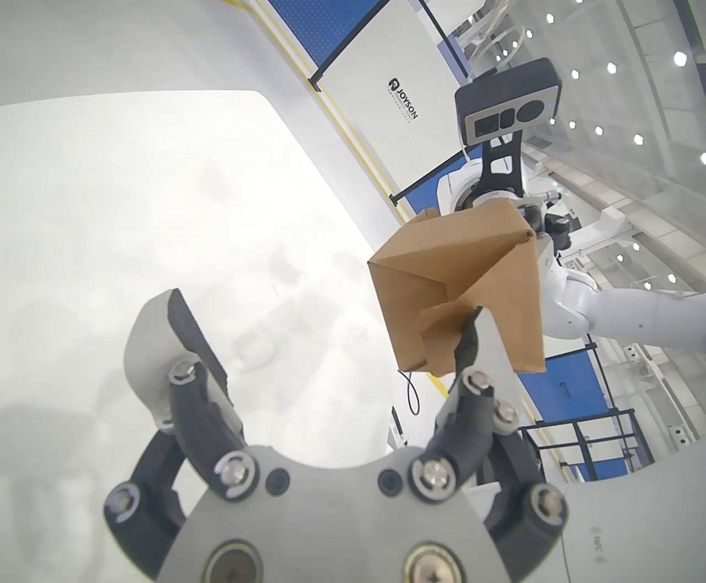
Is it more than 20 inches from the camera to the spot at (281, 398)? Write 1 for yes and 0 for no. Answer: 0
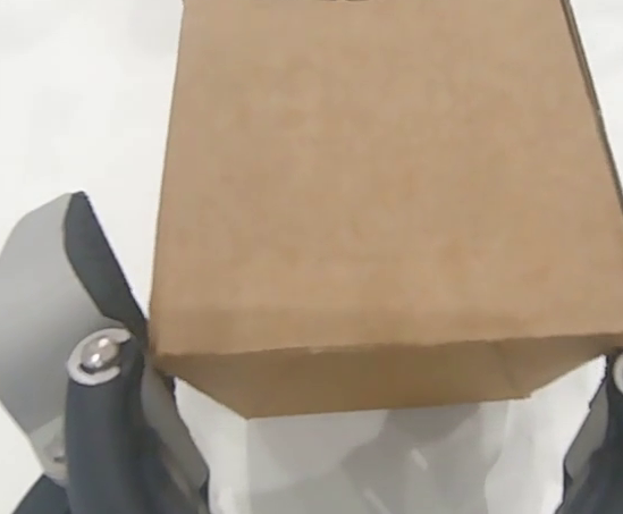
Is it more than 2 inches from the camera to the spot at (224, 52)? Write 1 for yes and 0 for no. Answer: 1
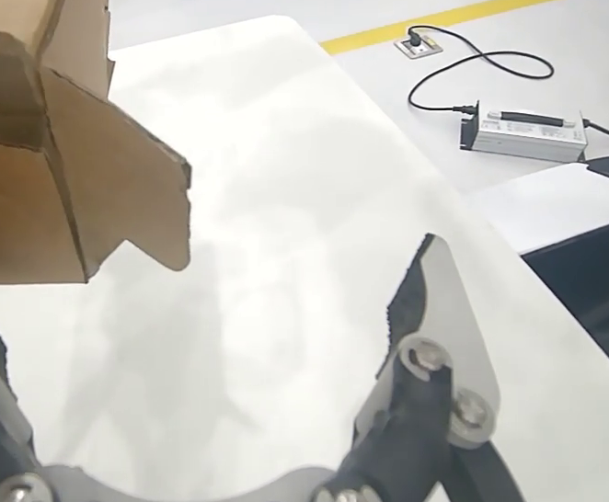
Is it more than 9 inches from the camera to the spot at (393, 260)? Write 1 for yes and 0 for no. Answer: 1
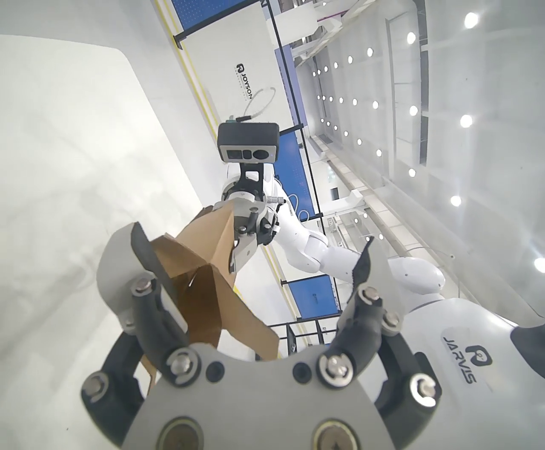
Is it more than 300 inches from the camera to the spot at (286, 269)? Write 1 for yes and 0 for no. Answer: 0
